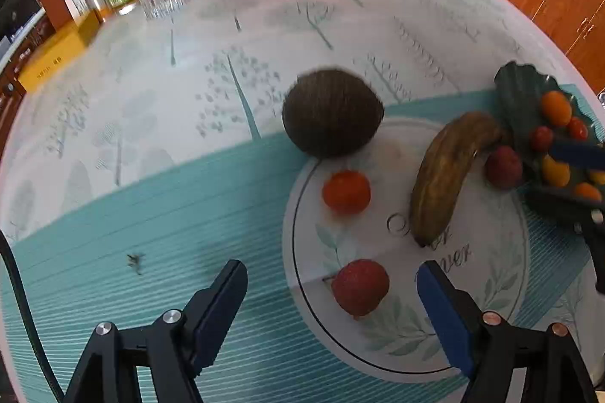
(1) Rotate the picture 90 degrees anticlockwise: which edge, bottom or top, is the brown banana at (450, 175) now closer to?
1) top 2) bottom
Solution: 1
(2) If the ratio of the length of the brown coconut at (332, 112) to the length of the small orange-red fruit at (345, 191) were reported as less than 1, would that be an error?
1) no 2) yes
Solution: 2
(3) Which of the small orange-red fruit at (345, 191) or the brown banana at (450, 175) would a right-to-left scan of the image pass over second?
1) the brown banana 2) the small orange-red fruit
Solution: 2
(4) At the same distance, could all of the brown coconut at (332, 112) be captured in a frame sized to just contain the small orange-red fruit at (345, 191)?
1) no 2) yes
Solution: 1
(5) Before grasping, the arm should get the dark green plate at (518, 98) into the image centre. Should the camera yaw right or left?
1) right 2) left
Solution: 1
